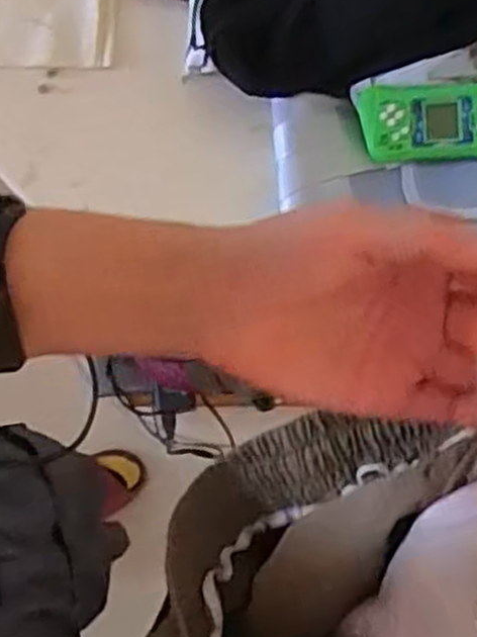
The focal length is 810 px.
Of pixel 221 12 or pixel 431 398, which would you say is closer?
pixel 431 398

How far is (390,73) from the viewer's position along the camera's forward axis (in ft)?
2.431

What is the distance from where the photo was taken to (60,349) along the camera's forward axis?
14.11 inches

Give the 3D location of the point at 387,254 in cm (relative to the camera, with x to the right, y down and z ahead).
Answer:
(5.3, -2.3, 29.4)

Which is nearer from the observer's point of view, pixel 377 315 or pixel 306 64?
pixel 377 315

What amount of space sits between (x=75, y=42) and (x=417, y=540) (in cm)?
66.4

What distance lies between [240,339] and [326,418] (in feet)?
0.428

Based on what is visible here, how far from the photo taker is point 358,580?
38.5 cm

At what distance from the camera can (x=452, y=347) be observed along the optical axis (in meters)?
0.325

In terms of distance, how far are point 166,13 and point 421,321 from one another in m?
0.628

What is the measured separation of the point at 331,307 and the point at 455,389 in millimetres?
61

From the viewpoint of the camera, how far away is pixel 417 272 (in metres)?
0.312

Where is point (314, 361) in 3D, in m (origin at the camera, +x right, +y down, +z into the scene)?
(0.030, 0.017, 0.328)

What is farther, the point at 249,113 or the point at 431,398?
the point at 249,113

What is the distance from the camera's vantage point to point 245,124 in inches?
30.48

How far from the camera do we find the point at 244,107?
76.8 cm

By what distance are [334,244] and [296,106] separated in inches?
19.63

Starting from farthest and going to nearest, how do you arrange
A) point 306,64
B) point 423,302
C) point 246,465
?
1. point 306,64
2. point 246,465
3. point 423,302

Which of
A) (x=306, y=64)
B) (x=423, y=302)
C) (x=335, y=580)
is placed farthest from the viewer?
(x=306, y=64)

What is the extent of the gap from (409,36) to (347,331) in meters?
0.501

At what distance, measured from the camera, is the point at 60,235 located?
1.161 ft

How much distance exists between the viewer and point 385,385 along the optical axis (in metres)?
0.332

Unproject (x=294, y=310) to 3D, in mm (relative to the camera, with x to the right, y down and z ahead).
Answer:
(22, -3, 318)
